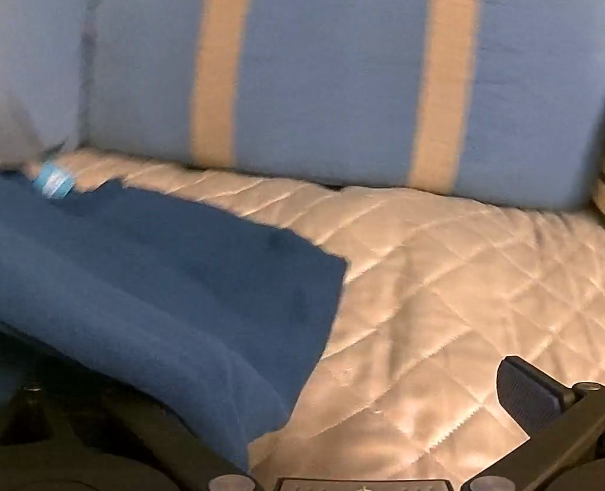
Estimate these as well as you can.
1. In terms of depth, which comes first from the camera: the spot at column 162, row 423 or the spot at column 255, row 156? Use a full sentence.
In the comparison between the spot at column 162, row 423 and the spot at column 255, row 156, the closer to the camera is the spot at column 162, row 423.
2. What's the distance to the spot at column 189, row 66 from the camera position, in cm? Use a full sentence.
The spot at column 189, row 66 appears at a camera distance of 41.3 centimeters.
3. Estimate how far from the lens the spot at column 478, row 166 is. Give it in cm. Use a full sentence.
The depth of the spot at column 478, row 166 is 39.6 centimeters.
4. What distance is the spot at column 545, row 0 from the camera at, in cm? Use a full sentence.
The spot at column 545, row 0 lies at roughly 33.3 centimeters from the camera.
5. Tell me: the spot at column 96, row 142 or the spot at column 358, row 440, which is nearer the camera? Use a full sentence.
Checking the spot at column 96, row 142 against the spot at column 358, row 440, the one with less depth is the spot at column 358, row 440.
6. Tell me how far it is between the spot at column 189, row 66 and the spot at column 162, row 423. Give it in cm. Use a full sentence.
Between the spot at column 189, row 66 and the spot at column 162, row 423, the distance is 40.7 centimeters.
